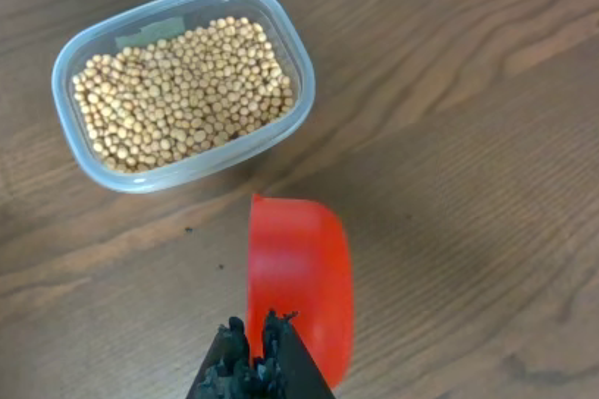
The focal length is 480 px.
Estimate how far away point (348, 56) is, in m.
0.393
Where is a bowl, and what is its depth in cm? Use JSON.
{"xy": [184, 11], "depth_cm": 32.2}
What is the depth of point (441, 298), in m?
0.344
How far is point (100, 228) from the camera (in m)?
0.349
